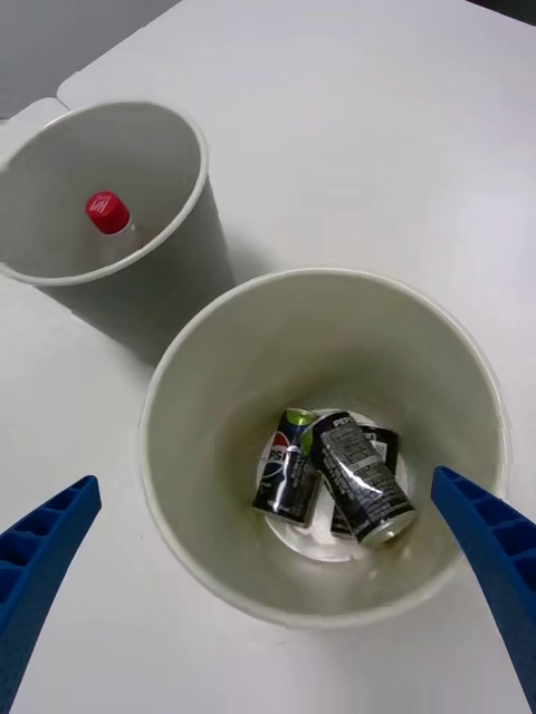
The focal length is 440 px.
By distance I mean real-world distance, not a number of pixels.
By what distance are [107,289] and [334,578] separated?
304 millimetres

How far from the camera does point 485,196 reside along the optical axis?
0.55 metres

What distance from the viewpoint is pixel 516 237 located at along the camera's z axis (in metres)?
0.52

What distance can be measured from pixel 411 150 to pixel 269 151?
20.5 cm

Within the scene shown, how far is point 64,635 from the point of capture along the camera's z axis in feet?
1.42

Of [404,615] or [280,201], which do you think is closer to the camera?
[404,615]

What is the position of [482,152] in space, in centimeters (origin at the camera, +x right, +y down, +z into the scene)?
(29.4, -27.9, 58.1)

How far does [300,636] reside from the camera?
39.7 centimetres

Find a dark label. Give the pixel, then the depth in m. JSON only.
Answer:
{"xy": [360, 479], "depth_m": 0.354}

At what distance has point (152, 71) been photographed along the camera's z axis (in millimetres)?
799

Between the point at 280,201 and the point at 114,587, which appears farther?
the point at 280,201

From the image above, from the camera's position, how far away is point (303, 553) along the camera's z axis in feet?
1.33

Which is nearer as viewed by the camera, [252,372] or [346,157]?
[252,372]

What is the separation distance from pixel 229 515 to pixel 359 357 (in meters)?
0.17

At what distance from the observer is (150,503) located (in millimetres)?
243

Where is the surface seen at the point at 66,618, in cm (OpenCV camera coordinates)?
(-20.0, 26.3, 43.9)

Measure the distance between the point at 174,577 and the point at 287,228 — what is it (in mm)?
444

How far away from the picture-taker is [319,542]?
0.41 meters
